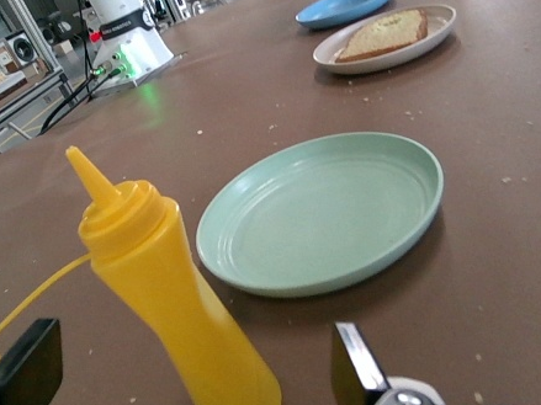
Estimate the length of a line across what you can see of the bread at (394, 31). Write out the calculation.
True size ≈ 11.2 cm
Edges: (346, 47), (426, 21)
Size in pixels = √((426 − 346)² + (47 − 21)²) = 84 px
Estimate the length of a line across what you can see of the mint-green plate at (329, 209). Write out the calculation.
True size ≈ 19.0 cm
Edges: (203, 262), (440, 168)
Size in pixels = √((440 − 203)² + (262 − 168)²) = 255 px
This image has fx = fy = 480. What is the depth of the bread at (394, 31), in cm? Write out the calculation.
Distance from the camera = focal length × true size / size in pixels = 480 × 11.2 / 84 = 64.0 cm
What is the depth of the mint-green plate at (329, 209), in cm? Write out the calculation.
Distance from the camera = focal length × true size / size in pixels = 480 × 19.0 / 255 = 35.8 cm
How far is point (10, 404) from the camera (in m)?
0.116
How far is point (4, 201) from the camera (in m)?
0.747
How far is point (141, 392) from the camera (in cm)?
30.7
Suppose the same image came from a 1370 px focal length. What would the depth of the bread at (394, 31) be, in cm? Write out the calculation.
Distance from the camera = focal length × true size / size in pixels = 1370 × 11.2 / 84 = 182.7 cm
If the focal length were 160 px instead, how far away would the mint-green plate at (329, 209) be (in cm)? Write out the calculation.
Distance from the camera = focal length × true size / size in pixels = 160 × 19.0 / 255 = 11.9 cm
